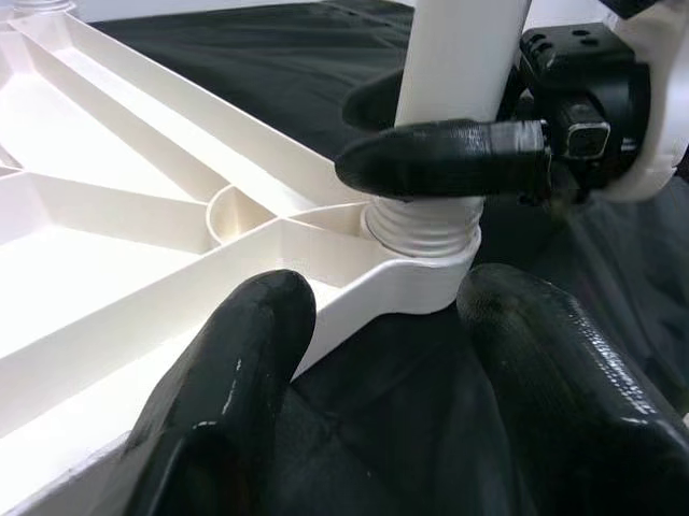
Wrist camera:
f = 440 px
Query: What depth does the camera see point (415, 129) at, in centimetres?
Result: 13.4cm
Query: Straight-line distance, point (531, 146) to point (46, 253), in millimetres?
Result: 202mm
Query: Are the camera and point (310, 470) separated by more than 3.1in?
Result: Yep
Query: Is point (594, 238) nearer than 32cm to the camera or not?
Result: Yep
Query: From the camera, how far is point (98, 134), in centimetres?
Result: 28.1cm
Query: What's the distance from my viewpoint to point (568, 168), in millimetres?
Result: 142mm
